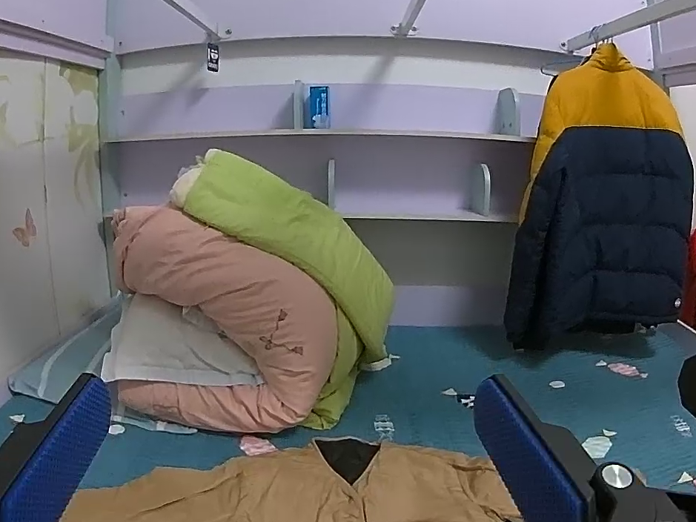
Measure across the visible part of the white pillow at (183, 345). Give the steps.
Physical size ≈ 16.5 cm
Endpoints: (182, 384), (185, 308)
Size in the image = √((185 − 182)² + (384 − 308)²) = 76 px
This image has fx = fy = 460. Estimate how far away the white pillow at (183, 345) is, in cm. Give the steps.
Distance from the camera = focal length × physical size ÷ size in the image = 460 × 16.5 ÷ 76 = 99.9 cm
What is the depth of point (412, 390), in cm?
109.7
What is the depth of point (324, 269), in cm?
100.1
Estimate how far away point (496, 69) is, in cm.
128.2
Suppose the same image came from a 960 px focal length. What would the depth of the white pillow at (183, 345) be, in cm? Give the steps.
Distance from the camera = focal length × physical size ÷ size in the image = 960 × 16.5 ÷ 76 = 208.4 cm
